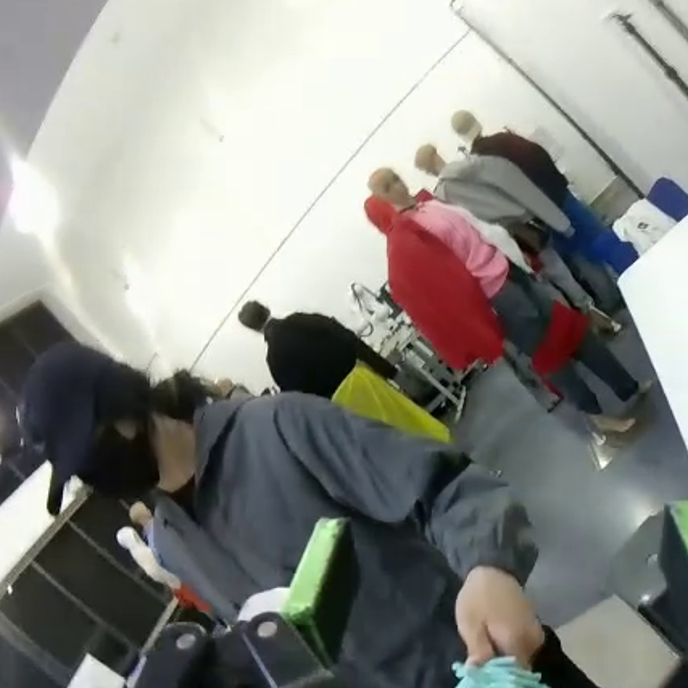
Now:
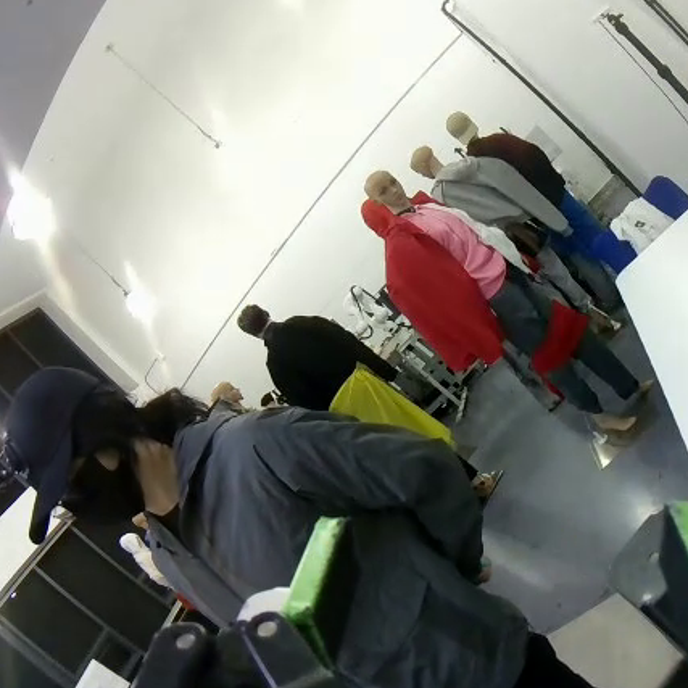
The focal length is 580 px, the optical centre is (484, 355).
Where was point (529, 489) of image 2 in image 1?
[527, 488]
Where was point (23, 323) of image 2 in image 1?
[23, 315]
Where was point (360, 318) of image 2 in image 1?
[360, 315]
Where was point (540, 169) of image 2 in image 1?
[543, 169]
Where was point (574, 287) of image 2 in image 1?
[575, 287]
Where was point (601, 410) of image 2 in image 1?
[600, 410]
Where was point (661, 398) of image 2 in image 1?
[661, 399]
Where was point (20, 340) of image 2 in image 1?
[20, 333]
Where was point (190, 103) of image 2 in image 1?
[194, 98]
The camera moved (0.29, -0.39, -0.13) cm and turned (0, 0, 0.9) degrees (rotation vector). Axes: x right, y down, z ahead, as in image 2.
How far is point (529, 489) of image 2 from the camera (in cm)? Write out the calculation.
In image 1: (527, 488)
Lens distortion: small
Without the rotation = (527, 488) rotated by (0, 0, -0.9) degrees = (529, 487)
Shift in y = 487 - 489 = -2 px, too small to triangulate
Depth by eye ≈ 296.1 cm
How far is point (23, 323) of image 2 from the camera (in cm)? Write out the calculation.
In image 1: (23, 315)
Lens distortion: too large to triangulate
Depth by eye ≈ 496.6 cm
